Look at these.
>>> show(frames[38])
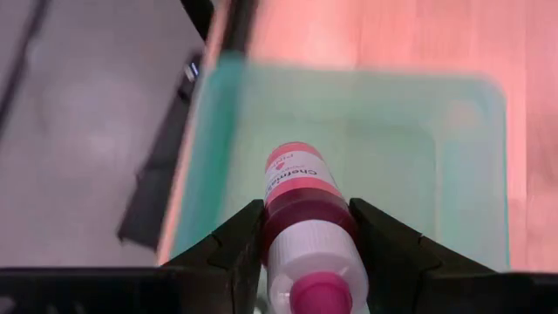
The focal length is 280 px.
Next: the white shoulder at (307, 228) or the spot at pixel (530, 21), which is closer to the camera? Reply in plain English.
It looks like the white shoulder at (307, 228) is nearer.
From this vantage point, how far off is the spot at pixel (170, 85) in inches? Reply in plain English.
Estimated at 47 in.
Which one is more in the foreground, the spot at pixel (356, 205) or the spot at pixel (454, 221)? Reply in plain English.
It's the spot at pixel (356, 205).
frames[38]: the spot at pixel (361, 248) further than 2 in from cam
Yes
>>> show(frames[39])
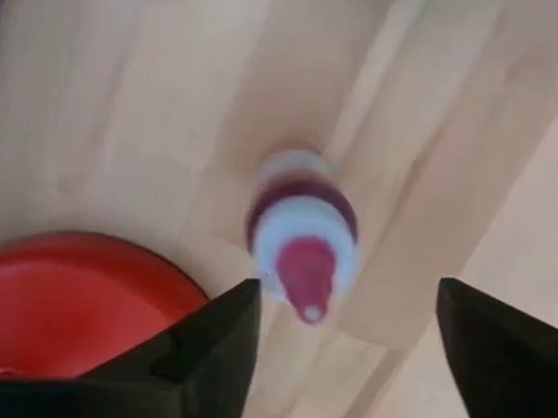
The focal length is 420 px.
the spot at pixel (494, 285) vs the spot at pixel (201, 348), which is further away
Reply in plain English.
The spot at pixel (494, 285) lies farther out.
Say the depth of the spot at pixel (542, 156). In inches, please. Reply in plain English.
The camera is 8 in from the spot at pixel (542, 156).
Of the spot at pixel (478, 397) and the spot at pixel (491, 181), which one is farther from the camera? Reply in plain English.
The spot at pixel (491, 181), it's more distant.
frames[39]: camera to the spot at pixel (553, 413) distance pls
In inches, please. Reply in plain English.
That's 2 in.
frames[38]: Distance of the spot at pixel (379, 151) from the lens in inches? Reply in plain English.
9 in or so.
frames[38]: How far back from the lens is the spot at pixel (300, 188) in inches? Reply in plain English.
The camera is 4 in from the spot at pixel (300, 188).
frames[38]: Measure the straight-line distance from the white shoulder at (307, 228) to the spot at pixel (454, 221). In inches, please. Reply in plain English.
They're about 7 in apart.
